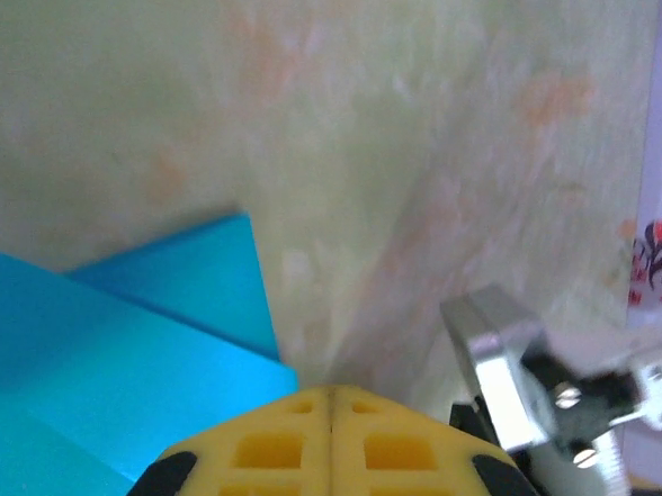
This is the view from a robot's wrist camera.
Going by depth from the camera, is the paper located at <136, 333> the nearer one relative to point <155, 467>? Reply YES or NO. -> NO
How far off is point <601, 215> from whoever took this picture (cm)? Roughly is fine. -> 42 cm
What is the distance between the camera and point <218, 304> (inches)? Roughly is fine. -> 5 in
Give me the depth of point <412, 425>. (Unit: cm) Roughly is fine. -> 7 cm
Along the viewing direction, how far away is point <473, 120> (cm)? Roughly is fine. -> 23 cm
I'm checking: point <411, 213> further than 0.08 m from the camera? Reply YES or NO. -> YES
